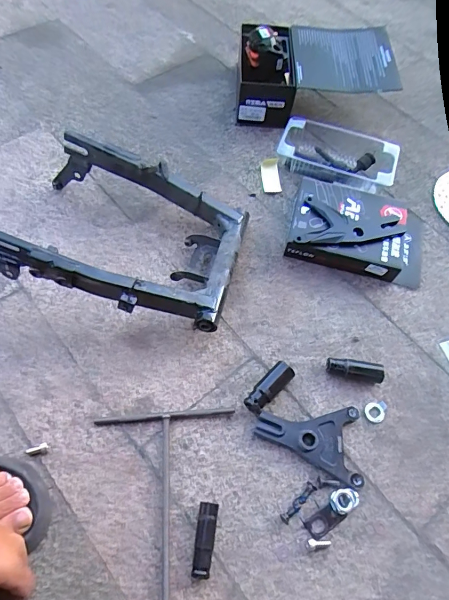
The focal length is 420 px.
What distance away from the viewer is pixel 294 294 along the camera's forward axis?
2.089 ft

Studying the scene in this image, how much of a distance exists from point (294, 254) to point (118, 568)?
0.473 meters

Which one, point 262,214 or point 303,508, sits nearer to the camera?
point 303,508

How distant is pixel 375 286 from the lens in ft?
2.137

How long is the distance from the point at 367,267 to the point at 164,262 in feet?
1.025

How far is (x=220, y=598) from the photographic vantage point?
45.7 centimetres

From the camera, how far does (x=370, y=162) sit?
0.740 metres

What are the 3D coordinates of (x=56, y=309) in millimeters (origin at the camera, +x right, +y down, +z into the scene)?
(-243, 13, 599)

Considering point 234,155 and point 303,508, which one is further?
point 234,155

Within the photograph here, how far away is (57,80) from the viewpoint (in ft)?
2.652

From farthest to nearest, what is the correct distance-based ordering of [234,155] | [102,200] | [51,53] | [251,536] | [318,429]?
[51,53] > [234,155] > [102,200] > [318,429] > [251,536]

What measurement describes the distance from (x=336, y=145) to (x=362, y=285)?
0.282 m

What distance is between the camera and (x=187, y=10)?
0.930 meters

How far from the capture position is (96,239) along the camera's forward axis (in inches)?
25.75

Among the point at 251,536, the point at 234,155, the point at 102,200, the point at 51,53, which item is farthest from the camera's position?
the point at 51,53

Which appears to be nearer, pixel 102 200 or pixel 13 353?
pixel 13 353

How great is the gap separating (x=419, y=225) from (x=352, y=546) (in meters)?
0.508

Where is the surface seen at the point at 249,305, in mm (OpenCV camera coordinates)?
(37, 8, 624)

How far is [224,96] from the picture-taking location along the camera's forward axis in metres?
0.826

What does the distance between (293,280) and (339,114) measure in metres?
0.430

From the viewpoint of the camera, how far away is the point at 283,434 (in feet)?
1.734

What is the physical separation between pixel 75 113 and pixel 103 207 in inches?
9.00

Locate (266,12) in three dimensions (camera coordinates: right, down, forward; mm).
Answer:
(103, -706, 1020)
